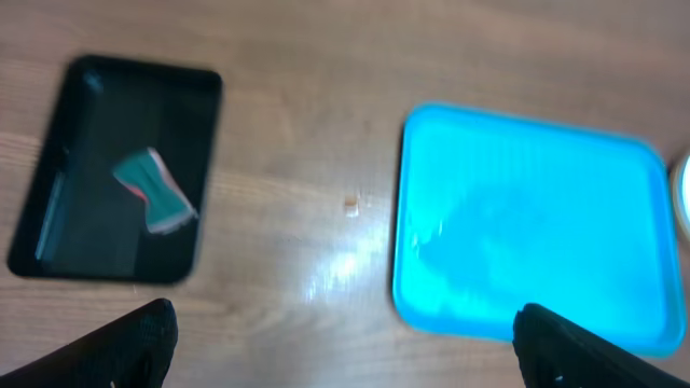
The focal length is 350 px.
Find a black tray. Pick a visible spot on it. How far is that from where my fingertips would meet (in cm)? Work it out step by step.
Where the fingertips would meet: at (342, 319), depth: about 9.5 cm
Black tray: at (135, 106), depth: about 45.1 cm
Ahead = object depth - fingertip depth = 45.1 - 9.5 = 35.6 cm
Right of the fingertips: about -27.3 cm
Down from the fingertips: about -14.9 cm
Straight-line distance = sqrt(ahead^2 + right^2 + down^2) = sqrt(35.6^2 + (-27.3)^2 + (-14.9)^2) = 47.3 cm
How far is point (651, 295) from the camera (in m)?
0.493
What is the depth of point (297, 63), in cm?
50.4
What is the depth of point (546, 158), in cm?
52.3
